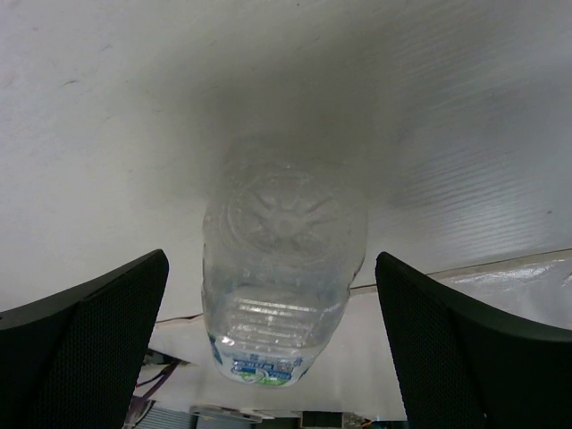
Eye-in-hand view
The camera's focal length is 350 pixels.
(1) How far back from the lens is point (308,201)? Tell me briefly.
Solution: Looking through the camera, point (308,201) is about 13.5 centimeters away.
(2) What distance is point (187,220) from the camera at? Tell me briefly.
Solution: Point (187,220) sits 19.2 centimeters from the camera.
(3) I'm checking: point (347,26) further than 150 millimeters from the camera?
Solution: nope
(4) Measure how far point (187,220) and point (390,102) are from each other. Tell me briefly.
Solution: From point (187,220) to point (390,102) it is 12.2 centimeters.
